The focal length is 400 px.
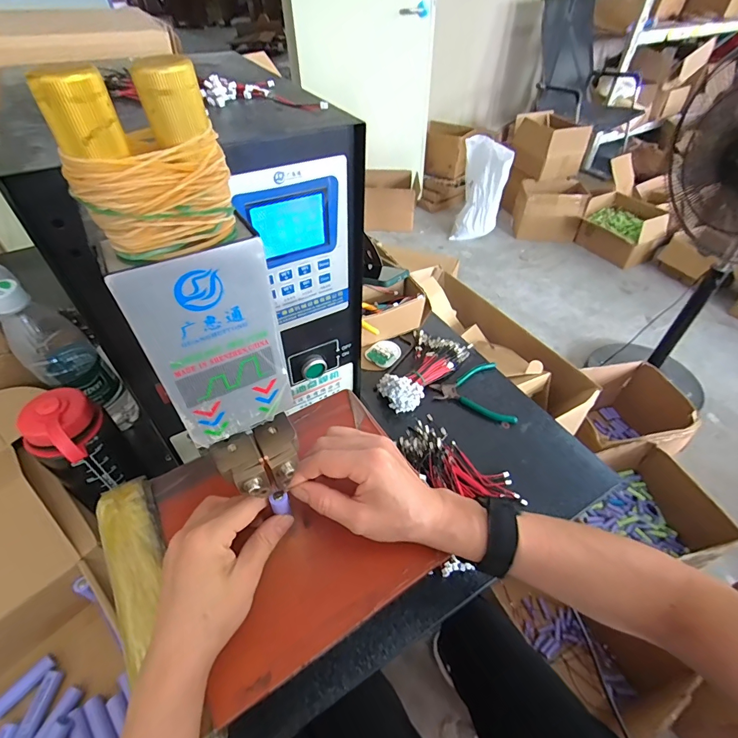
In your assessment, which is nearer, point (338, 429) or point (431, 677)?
point (338, 429)

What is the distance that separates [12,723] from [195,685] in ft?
0.785

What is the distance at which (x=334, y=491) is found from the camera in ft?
0.984

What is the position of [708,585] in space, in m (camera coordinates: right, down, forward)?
(0.250, 0.159, 0.290)

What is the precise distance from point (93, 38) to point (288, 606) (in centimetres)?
58.6

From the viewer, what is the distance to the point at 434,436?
54.4cm

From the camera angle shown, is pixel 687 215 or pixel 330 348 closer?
pixel 330 348

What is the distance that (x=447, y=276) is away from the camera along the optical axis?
1.458 metres

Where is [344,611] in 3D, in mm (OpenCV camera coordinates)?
(-19, 181, 296)

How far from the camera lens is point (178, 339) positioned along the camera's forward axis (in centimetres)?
19.5

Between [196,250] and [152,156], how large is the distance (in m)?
0.039

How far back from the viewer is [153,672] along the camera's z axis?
23.3 centimetres

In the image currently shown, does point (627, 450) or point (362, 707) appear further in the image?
point (627, 450)

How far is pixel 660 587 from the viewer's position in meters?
0.295

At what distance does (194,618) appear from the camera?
0.796 ft

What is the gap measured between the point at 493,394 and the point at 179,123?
55.3cm

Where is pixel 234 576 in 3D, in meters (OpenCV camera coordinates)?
(-0.092, 0.143, 0.271)

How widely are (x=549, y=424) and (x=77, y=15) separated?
2.564ft

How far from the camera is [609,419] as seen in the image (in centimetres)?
157.4

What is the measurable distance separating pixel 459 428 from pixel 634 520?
954mm

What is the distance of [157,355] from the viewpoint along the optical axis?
195 millimetres

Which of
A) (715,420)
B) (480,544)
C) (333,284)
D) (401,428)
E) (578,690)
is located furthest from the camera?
(715,420)

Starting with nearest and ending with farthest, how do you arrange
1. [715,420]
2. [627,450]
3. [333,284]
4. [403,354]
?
[333,284]
[403,354]
[627,450]
[715,420]
